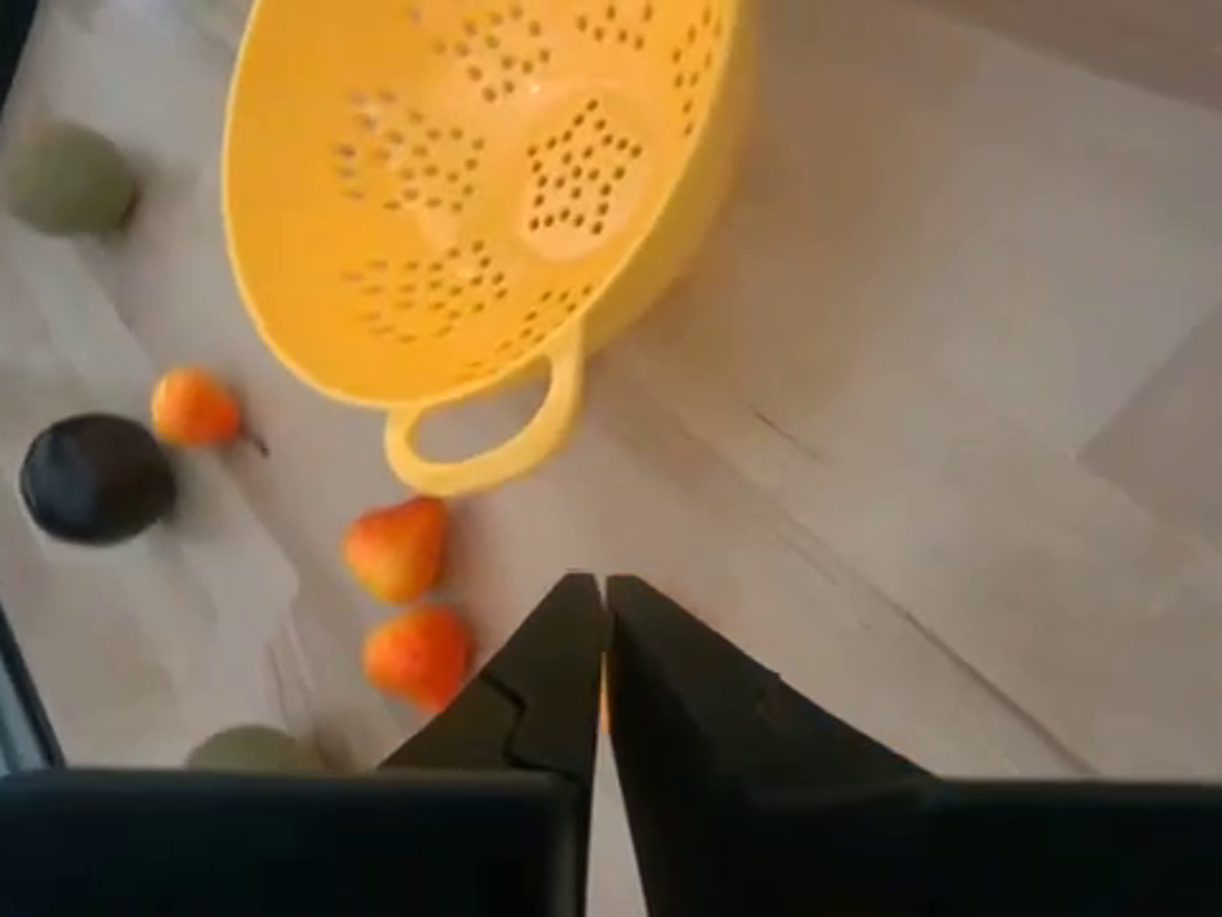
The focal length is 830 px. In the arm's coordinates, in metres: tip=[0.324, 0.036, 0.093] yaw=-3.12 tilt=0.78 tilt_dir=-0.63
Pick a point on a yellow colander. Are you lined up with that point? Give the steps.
Yellow colander: pixel (479, 143)
Spot straight below the gripper: (858, 576)
Offset right in the picture ≈ -0.105 m
Offset up in the picture ≈ 0.130 m
Picture right, in the arm's axes = (cos(yaw), sin(yaw)) = (cos(-3.12), sin(-3.12)) = (-1.000, -0.022)
Picture up, in the arm's axes = (-sin(yaw), cos(yaw)) = (0.022, -1.000)
Move = offset right × picture right + offset up × picture up = -0.105 × (-1.000, -0.022) + 0.130 × (0.022, -1.000) = (0.108, -0.128) m
New position = tip + move = (0.324, 0.036) + (0.108, -0.128) = (0.432, -0.092) m
Length of the move = √(0.108² + (-0.128)²) = 0.167 m
Lined up (within 0.02 m)? 0.167 ≥ 0.02, so no
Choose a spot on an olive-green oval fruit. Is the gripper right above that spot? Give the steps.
Olive-green oval fruit: pixel (72, 182)
Spot straight below the gripper: (858, 576)
Offset right in the picture ≈ -0.335 m
Offset up in the picture ≈ 0.172 m
Picture right, in the arm's axes = (cos(yaw), sin(yaw)) = (cos(-3.12), sin(-3.12)) = (-1.000, -0.022)
Picture up, in the arm's axes = (-sin(yaw), cos(yaw)) = (0.022, -1.000)
Move = offset right × picture right + offset up × picture up = -0.335 × (-1.000, -0.022) + 0.172 × (0.022, -1.000) = (0.339, -0.165) m
New position = tip + move = (0.324, 0.036) + (0.339, -0.165) = (0.663, -0.129) m
Length of the move = √(0.339² + (-0.165)²) = 0.377 m
Lined up (within 0.02 m)? 0.377 ≥ 0.02, so no
